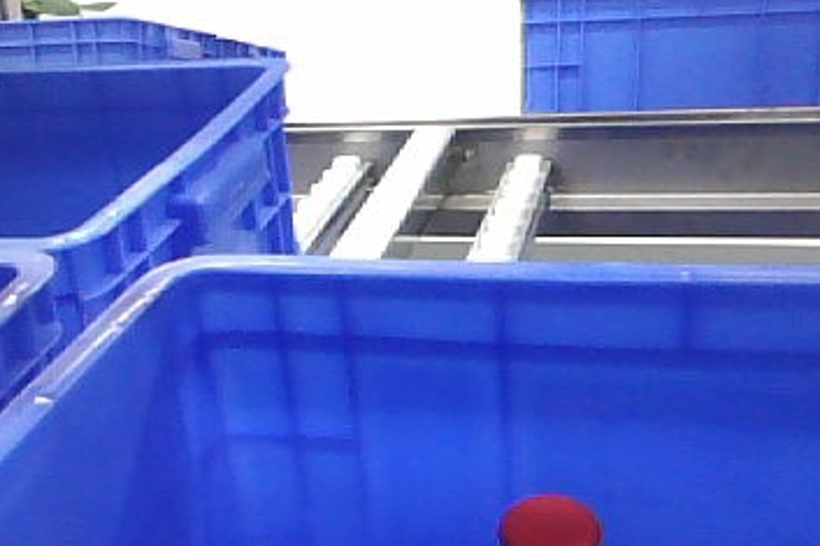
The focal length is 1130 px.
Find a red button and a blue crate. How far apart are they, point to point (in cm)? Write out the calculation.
Red button: at (551, 533), depth ≈ 41.6 cm
Blue crate: at (763, 45), depth ≈ 116.7 cm
Difference in the image plane ≈ 53.7 cm
Depth difference = 116.7 - 41.6 = 75.1 cm
Straight-line distance = √(difference in the image plane² + depth difference²) = √(53.7² + 75.1²) = 92.3 cm
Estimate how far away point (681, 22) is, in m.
1.18
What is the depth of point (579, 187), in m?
1.08
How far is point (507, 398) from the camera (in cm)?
44.4
